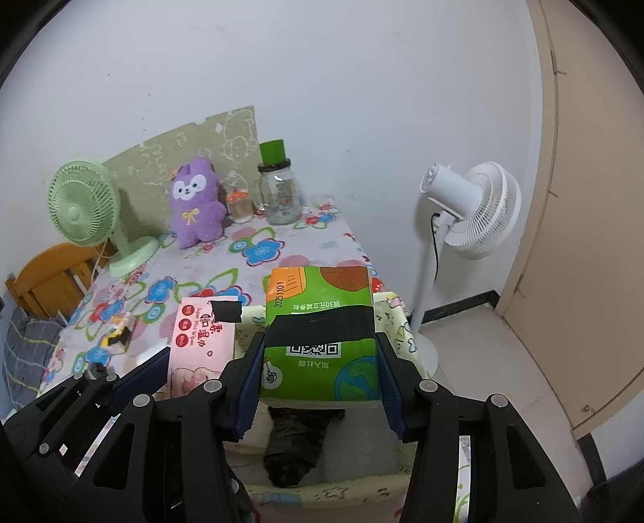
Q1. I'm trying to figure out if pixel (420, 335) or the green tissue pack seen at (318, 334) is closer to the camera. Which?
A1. Going with the green tissue pack seen at (318, 334).

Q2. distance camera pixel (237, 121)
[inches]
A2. Looks like 19.8 inches.

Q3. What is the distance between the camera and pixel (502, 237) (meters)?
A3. 0.465 meters from the camera.

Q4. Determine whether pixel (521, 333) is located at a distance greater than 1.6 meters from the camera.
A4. no

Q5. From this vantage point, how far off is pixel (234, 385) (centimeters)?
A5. It's 7.7 centimeters away.

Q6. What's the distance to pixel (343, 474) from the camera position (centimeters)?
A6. Approximately 15.6 centimeters.

